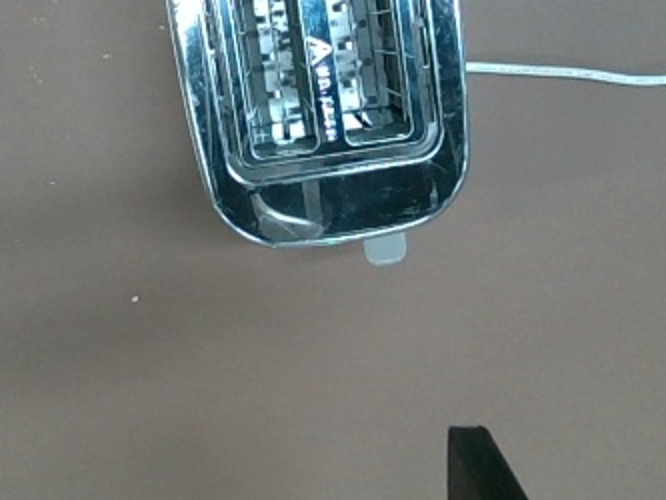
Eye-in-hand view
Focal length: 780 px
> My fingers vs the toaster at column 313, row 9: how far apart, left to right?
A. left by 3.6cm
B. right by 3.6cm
B. right by 3.6cm
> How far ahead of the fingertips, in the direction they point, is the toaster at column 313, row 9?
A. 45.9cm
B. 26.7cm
B. 26.7cm
